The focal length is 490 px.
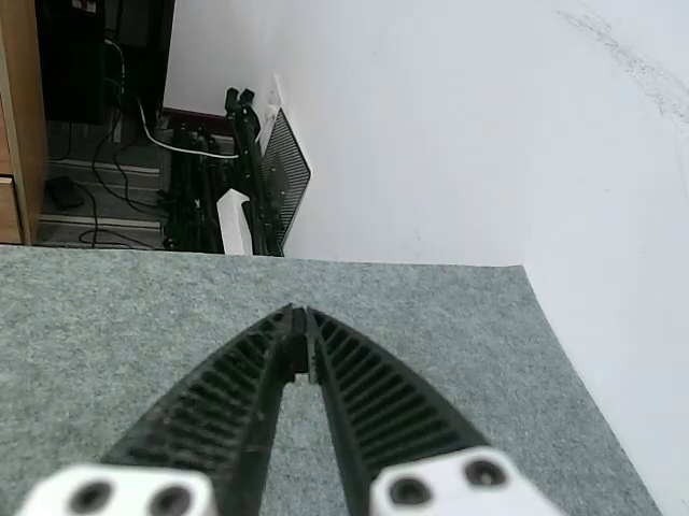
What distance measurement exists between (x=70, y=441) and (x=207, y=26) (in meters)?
1.14

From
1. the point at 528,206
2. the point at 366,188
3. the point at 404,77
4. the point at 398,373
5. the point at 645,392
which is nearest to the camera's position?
the point at 398,373

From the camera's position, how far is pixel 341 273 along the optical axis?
1.477ft

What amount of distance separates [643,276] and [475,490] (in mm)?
377

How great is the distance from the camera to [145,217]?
1.36m

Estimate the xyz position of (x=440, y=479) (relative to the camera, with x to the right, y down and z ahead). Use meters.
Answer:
(0.016, 0.036, 0.076)

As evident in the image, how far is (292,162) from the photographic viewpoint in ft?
3.45

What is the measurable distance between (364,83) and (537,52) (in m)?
0.34

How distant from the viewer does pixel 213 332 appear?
1.215 ft

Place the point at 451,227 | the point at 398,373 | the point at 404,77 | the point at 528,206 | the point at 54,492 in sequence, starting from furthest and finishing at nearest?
the point at 404,77, the point at 451,227, the point at 528,206, the point at 398,373, the point at 54,492

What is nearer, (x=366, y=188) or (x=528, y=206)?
(x=528, y=206)

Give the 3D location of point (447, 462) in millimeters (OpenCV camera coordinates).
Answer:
(18, 34, 79)

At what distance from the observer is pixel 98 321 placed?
350 mm

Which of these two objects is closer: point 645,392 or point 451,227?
point 645,392

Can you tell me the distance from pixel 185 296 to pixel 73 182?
3.874 feet

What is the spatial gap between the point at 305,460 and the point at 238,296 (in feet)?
0.46

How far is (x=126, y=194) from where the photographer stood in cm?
138.7

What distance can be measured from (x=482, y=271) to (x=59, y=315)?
38.0 centimetres

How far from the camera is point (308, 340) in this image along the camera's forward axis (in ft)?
0.41

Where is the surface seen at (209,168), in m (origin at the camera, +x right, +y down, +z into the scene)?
(-0.347, -0.225, 1.318)

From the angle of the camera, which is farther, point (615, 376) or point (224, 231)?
point (224, 231)

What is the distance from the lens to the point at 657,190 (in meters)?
0.37

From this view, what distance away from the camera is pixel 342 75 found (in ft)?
2.74
